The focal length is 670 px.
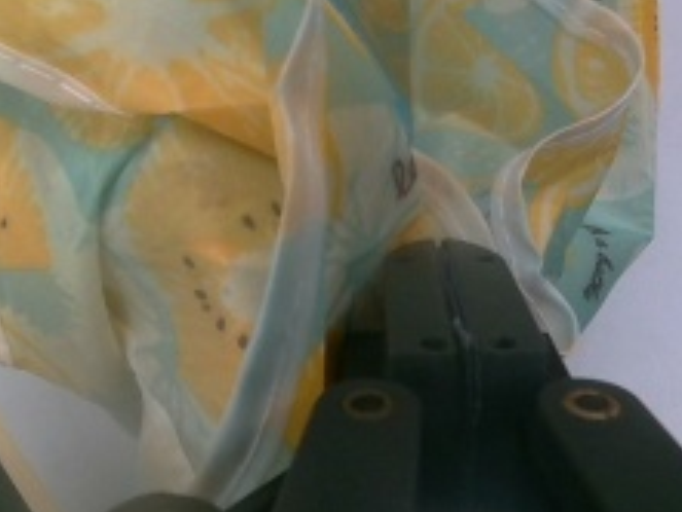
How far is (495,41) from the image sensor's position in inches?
5.53

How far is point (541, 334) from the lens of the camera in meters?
0.084

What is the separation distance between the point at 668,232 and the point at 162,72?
0.281 m

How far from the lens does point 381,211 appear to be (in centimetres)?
10.9

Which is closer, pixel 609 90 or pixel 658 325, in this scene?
pixel 609 90

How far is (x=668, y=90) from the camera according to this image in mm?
315

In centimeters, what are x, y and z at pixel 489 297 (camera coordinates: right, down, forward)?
(2.1, 0.6, 9.5)

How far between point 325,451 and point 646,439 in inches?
1.24

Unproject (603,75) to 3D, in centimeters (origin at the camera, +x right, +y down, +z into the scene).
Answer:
(5.7, -3.9, 14.1)

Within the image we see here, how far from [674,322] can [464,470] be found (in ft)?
0.876

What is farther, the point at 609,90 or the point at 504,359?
the point at 609,90

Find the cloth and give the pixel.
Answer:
(189,118)

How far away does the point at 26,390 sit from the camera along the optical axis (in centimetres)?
35.0

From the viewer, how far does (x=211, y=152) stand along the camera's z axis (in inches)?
4.02

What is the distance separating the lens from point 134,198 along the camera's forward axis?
10.1cm

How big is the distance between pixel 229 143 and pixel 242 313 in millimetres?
26

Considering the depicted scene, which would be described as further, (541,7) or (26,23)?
(541,7)

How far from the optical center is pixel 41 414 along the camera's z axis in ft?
1.143
